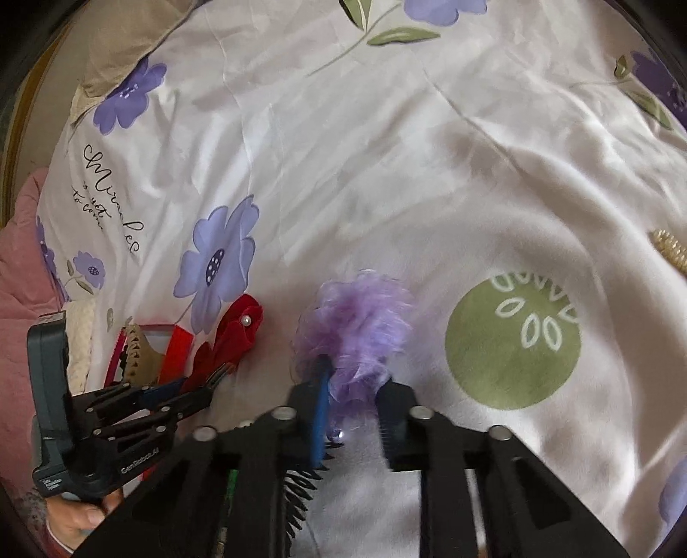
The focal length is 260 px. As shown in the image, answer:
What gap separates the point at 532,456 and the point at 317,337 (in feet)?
0.354

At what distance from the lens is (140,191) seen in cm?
31.6

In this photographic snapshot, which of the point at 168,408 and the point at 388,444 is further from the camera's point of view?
the point at 168,408

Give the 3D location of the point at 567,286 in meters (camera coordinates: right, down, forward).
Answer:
(0.104, -0.004, 0.095)

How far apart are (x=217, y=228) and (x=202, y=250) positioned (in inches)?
1.34

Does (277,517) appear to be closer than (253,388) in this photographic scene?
Yes

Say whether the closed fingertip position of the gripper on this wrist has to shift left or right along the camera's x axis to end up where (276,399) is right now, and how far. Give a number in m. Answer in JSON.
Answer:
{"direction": "left", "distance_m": 0.048}

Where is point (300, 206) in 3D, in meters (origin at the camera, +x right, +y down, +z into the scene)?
(-0.043, -0.080, 0.226)

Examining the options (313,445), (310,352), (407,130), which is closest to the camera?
(313,445)

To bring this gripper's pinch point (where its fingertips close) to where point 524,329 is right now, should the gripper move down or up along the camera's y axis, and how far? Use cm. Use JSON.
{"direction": "up", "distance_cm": 2.1}

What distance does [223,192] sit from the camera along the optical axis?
297 mm

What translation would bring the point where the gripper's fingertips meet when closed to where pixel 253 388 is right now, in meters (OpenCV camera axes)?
(-0.069, 0.030, 0.044)

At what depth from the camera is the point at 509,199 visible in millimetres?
132

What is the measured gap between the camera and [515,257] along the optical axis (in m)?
0.116

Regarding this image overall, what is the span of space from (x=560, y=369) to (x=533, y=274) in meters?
0.048

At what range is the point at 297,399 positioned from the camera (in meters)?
0.091

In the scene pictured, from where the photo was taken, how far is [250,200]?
0.268 m

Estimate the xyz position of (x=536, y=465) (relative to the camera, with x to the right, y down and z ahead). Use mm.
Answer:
(53, 48, 49)

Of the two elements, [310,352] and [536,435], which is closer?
[536,435]

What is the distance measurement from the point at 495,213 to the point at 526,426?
0.378 feet

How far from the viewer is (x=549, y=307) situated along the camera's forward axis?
0.320 feet

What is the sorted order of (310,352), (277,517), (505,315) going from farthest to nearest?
(310,352), (505,315), (277,517)

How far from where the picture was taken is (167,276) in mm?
319

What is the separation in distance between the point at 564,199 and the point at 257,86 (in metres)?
0.359

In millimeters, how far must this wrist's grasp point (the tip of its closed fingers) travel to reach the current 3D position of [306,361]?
23

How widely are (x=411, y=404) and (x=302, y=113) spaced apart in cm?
32.2

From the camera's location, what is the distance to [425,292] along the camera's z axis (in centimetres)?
13.7
